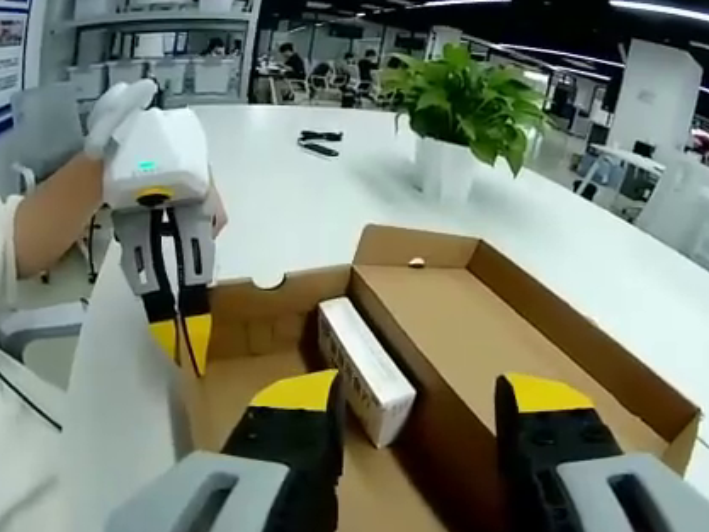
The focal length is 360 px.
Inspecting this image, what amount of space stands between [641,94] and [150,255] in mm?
5640

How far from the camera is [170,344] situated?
23.3cm

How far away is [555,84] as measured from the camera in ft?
13.859

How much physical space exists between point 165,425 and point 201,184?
196 millimetres

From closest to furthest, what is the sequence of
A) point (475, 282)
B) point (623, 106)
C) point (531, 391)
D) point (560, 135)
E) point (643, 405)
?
point (531, 391)
point (643, 405)
point (475, 282)
point (623, 106)
point (560, 135)

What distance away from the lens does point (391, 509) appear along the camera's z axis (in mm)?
215

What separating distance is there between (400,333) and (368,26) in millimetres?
5822

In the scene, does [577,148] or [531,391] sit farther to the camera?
[577,148]

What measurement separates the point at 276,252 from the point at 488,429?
0.378 metres

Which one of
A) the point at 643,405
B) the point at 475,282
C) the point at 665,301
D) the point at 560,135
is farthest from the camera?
the point at 560,135

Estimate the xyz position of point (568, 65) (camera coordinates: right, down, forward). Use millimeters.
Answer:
(3146, -2953, 4021)

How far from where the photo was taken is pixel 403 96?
0.683m

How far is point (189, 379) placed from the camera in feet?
0.723

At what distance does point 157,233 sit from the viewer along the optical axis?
0.788 ft

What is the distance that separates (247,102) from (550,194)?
193.8 centimetres

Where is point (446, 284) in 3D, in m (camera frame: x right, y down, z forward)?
(0.088, 0.019, 0.339)

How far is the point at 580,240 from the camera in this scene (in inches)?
25.88

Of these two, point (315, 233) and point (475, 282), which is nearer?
point (475, 282)

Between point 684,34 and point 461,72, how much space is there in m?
4.897

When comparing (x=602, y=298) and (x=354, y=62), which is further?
(x=354, y=62)

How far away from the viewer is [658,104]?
10.452 ft

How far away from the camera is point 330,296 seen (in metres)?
0.322

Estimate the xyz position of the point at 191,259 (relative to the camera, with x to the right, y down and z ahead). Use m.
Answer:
(-0.119, -0.002, 0.243)
